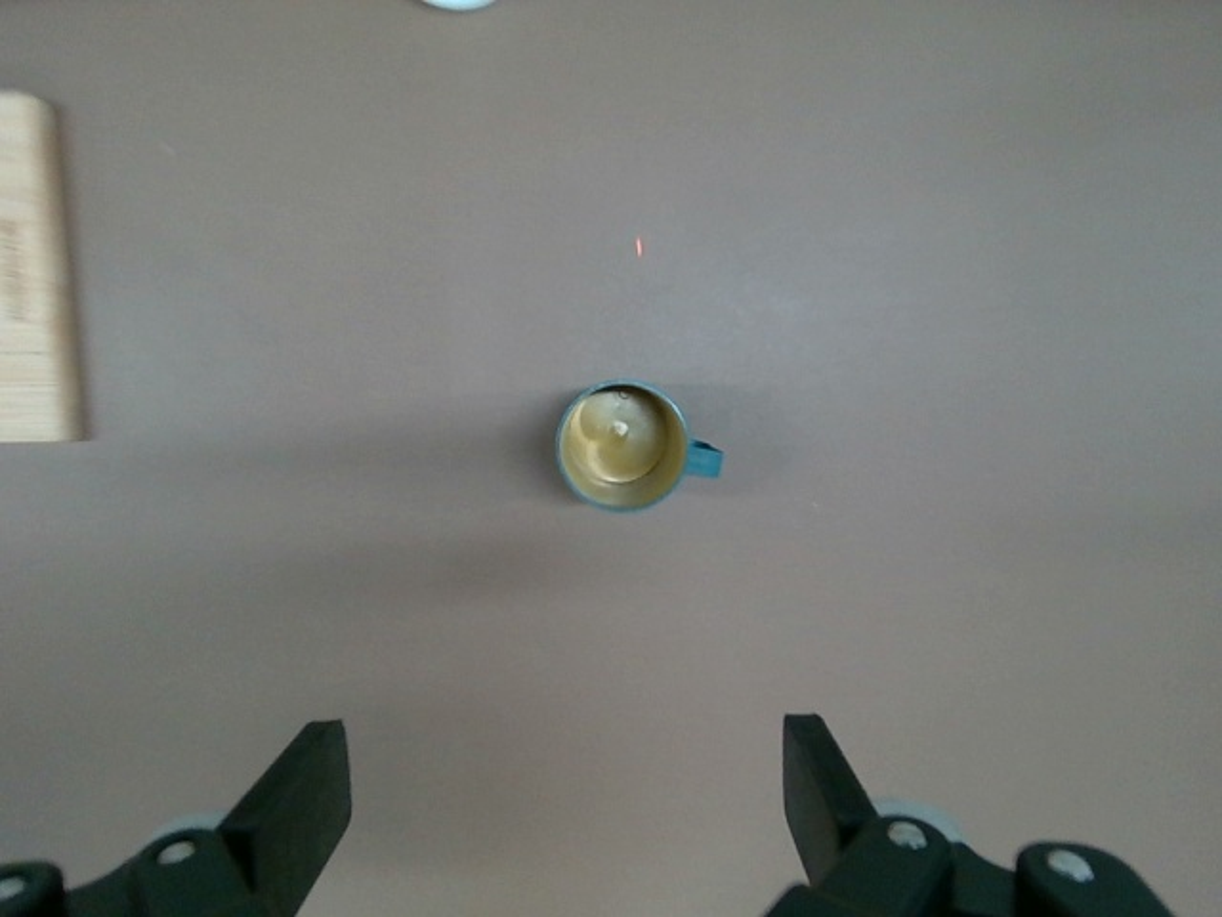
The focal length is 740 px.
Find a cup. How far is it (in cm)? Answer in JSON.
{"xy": [625, 447], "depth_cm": 54.2}
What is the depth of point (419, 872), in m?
0.574
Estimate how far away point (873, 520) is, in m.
0.550
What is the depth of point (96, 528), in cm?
54.5
